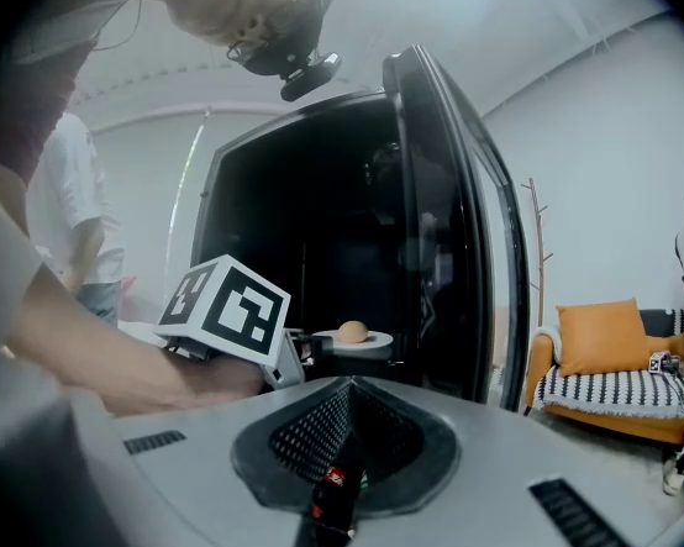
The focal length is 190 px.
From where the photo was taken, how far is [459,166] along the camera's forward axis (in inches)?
3.90

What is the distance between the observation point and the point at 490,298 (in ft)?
0.279

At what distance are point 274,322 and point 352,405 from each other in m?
0.079

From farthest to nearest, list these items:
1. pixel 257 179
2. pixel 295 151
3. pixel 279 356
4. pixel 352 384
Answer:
pixel 257 179, pixel 295 151, pixel 279 356, pixel 352 384

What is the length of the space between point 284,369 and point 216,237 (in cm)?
27.4

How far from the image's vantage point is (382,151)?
0.727 ft

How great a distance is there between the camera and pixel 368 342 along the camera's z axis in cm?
28.7

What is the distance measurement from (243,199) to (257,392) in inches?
13.63

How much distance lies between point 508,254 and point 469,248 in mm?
352

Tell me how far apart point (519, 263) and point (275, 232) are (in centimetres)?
56.1

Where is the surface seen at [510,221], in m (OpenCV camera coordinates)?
(0.371, -0.122, 0.320)

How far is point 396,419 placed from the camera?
0.066 metres

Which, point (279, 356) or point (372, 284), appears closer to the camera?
point (279, 356)

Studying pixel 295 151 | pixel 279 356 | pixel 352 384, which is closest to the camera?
pixel 352 384

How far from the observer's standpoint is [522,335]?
0.279 metres

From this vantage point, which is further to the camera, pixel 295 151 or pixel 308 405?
pixel 295 151

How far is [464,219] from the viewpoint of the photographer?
9.7 cm

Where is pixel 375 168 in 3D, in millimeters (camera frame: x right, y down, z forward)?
(46, -146, 240)

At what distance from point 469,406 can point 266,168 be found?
40.7 centimetres

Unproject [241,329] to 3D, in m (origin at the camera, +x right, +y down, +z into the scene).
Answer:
(-0.065, 0.035, 0.109)

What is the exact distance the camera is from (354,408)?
9.2cm

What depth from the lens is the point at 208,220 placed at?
274mm

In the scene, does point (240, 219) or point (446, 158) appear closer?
point (446, 158)
